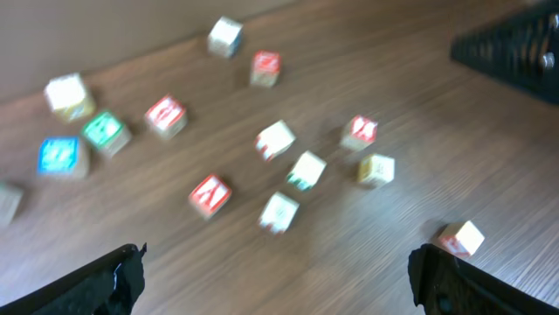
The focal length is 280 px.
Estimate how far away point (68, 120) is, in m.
0.317
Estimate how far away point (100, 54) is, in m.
0.332
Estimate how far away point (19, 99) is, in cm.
31.4
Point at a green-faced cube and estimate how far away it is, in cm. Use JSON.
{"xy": [106, 132], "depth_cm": 29.2}
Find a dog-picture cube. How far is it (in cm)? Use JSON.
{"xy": [208, 197], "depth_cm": 29.2}
